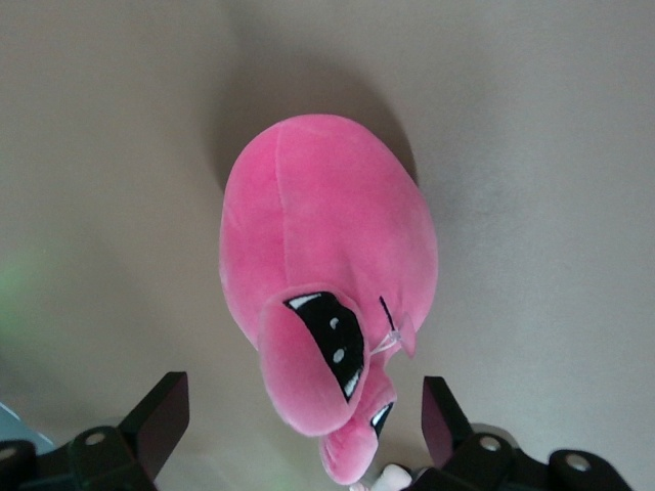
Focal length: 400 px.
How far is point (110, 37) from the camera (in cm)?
26.7
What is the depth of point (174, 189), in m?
0.335
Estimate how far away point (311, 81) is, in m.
0.261
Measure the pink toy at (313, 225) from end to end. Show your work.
True span ≈ 16.8 cm
Edges: (269, 129), (394, 400)
Span in pixels = √((394 − 269)² + (400 − 129)²) = 298 px
